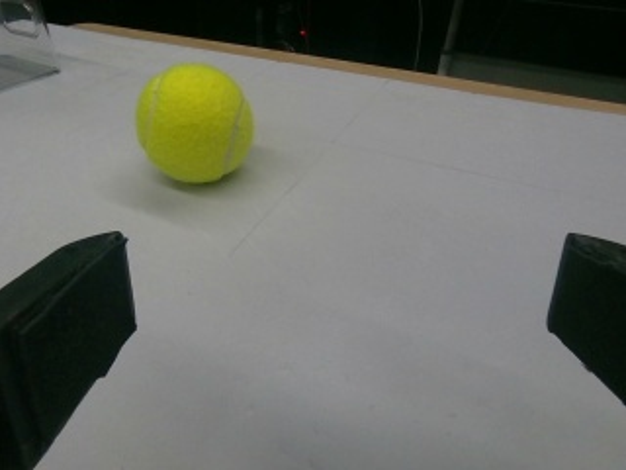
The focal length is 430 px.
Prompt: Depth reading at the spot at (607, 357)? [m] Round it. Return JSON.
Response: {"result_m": 0.08}

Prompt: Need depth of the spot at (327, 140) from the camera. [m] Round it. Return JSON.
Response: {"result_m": 0.31}

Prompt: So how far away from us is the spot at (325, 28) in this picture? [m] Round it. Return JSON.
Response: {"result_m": 1.72}

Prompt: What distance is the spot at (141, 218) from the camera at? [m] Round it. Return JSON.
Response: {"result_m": 0.23}

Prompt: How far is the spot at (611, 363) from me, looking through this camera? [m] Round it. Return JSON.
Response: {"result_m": 0.08}

